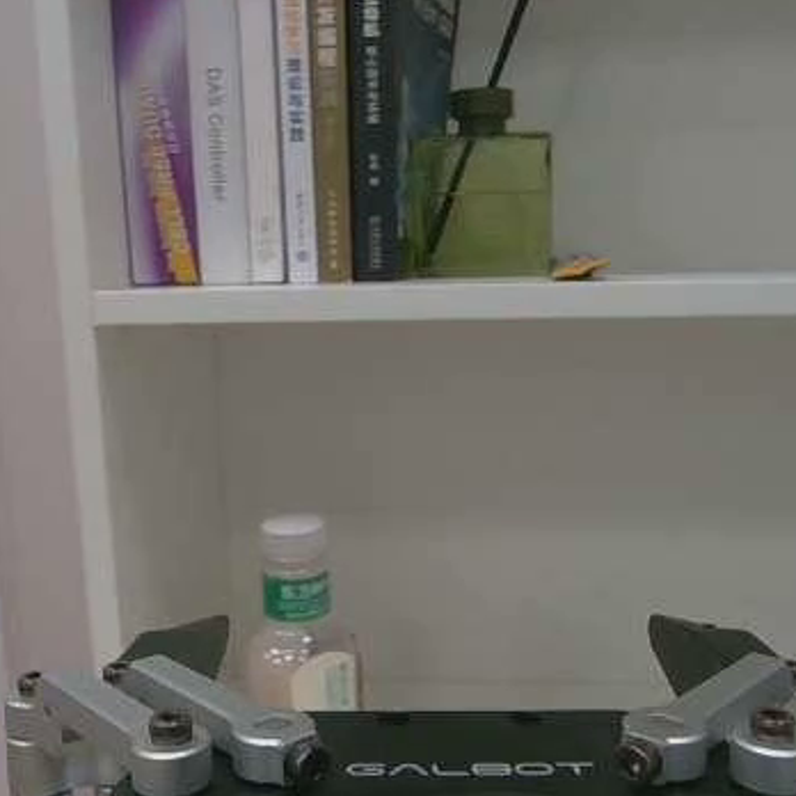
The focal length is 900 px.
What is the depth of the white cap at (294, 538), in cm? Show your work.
True size ≈ 3.8 cm
Edge pixels: (261, 538), (325, 538)
Apparent size = 325 − 261 = 64 px
Distance = focal length × true size / apparent size = 900 × 3.8 / 64 = 53.4 cm
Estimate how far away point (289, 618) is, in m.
0.54
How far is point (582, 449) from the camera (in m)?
0.72
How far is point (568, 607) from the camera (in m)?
0.75
